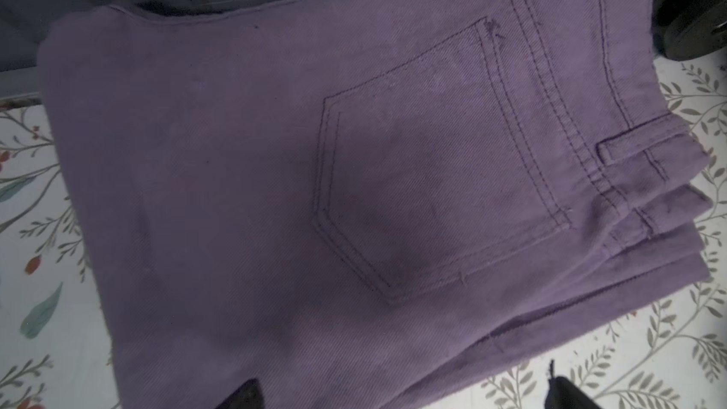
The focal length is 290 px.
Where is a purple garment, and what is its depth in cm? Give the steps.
Location: (351, 171)
Edge pixels: (93, 266), (686, 130)
Size in the image = sqrt((686 - 93)**2 + (266 - 130)**2) = 608 px
True size ~ 34.1 cm
Depth = focal length * true size / size in the image = 290 * 34.1 / 608 = 16.3 cm
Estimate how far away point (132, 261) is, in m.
0.15
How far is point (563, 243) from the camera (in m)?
0.16
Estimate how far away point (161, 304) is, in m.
0.15
